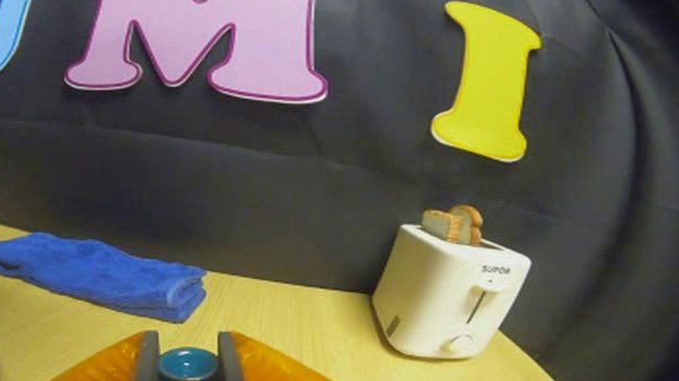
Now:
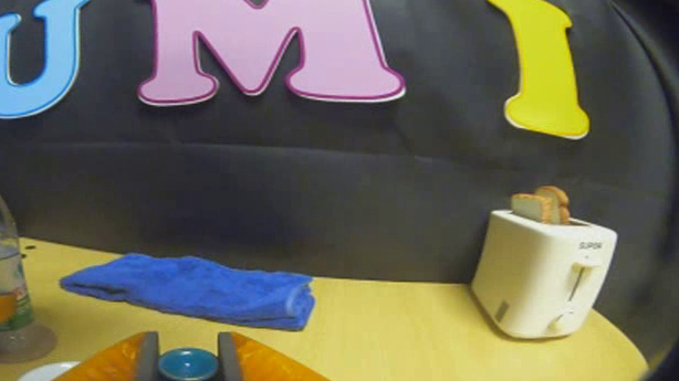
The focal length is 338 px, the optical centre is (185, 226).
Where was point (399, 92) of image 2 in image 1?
[320, 96]
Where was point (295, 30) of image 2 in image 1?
[230, 26]
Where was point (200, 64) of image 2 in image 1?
[129, 52]
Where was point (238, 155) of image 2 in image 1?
[147, 143]
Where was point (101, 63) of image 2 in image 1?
[41, 44]
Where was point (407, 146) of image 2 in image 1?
[325, 150]
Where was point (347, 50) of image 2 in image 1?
[276, 50]
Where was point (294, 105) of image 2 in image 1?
[212, 99]
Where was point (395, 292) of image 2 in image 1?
[294, 295]
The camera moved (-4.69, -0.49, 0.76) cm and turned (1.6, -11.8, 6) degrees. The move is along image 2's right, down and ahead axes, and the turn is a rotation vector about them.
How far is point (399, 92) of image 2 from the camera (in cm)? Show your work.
Match in image 1: (320, 96)
Lens distortion: too large to triangulate
Depth ≈ 35.1 cm
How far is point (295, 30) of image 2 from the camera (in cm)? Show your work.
Match in image 1: (230, 26)
Lens distortion: too large to triangulate
Depth ≈ 36.5 cm
